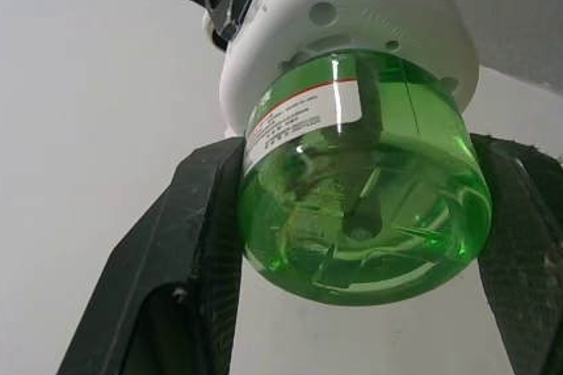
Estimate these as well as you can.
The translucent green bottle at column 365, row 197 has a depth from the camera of 8.3 cm.
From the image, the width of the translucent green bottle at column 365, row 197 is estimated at 3.7 cm.
